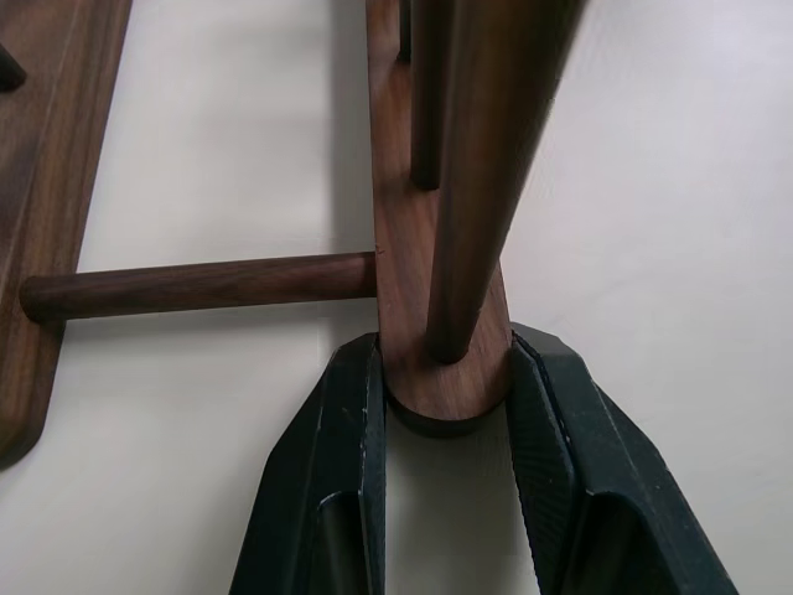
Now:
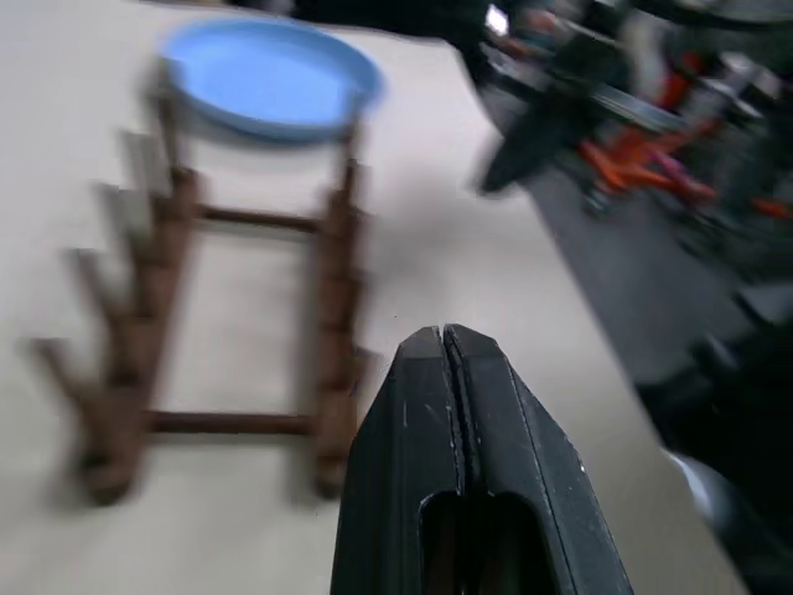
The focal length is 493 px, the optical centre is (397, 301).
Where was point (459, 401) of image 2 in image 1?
on the gripper
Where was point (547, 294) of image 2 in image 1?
out of view
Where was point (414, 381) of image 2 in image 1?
on the gripper
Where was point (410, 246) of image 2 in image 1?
out of view
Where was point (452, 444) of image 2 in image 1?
on the gripper
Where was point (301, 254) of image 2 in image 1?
out of view
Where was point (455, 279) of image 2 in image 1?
out of view
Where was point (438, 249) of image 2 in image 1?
out of view
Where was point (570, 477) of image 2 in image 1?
on the gripper
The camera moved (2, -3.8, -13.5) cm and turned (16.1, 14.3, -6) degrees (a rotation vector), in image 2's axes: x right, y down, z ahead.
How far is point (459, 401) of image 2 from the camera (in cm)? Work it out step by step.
Same point in image 1: it moves with the camera, so can't triangulate
Depth: about 7.1 cm
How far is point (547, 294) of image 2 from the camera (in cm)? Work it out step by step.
Same point in image 1: out of view, so can't triangulate
Depth: about 34.4 cm
